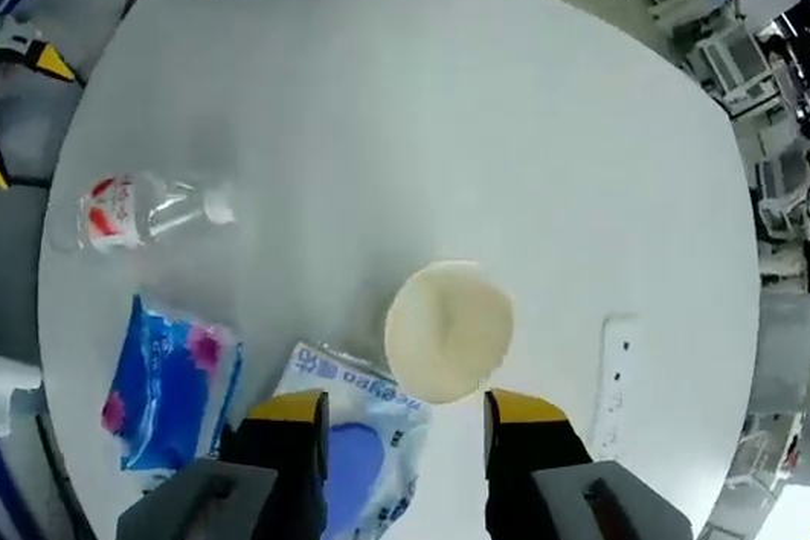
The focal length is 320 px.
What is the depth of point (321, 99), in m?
0.24
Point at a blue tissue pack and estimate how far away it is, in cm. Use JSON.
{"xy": [171, 383], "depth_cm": 16.2}
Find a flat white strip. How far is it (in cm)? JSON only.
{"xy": [615, 376], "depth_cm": 25.8}
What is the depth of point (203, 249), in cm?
20.9
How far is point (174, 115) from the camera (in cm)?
21.7
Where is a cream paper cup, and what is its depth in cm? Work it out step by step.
Position in the image: (449, 331)
Endpoints: (397, 382), (492, 282)
Span in the image = √((492 − 397)² + (382 − 282)²) = 138 px
Actual span ≈ 6.9 cm
Depth = focal length × actual span ÷ span in the image = 320 × 6.9 ÷ 138 = 16.0 cm
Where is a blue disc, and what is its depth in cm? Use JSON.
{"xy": [363, 444], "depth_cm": 19.7}
